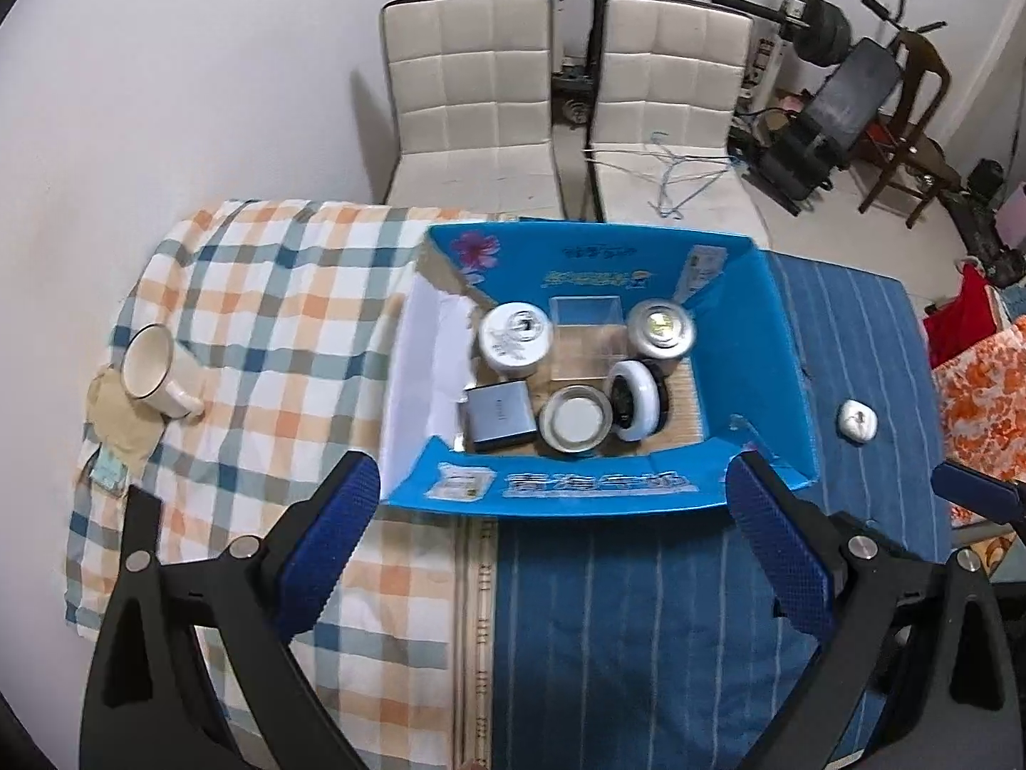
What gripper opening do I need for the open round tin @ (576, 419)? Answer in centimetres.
About 6.7 centimetres, judging by the image.
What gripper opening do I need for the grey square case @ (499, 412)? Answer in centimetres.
About 6.2 centimetres, judging by the image.
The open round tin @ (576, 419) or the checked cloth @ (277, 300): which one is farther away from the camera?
The checked cloth is the farther one.
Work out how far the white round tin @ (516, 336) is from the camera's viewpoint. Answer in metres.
Somewhere near 0.414 metres.
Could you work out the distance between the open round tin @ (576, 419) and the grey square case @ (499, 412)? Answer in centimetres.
About 7.0 centimetres.
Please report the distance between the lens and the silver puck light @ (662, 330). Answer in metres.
It's roughly 0.407 metres from the lens.
